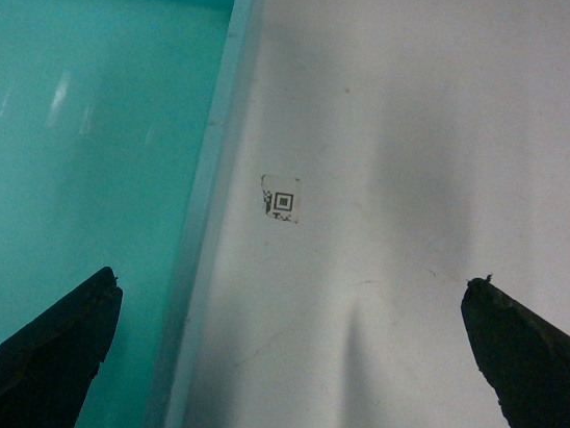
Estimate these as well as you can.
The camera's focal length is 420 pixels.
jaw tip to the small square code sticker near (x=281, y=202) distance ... 8 centimeters
